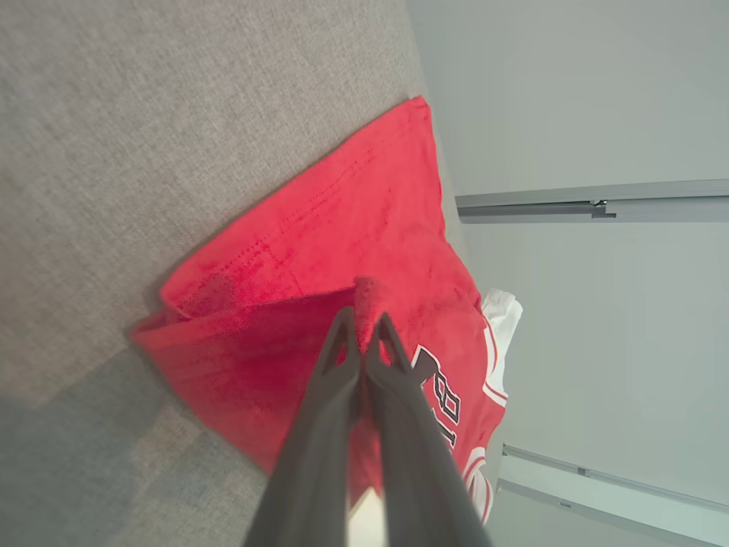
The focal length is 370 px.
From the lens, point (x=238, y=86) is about 14.4 cm away.
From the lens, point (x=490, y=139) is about 59.4 cm away.
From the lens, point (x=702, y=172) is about 49.4 cm away.
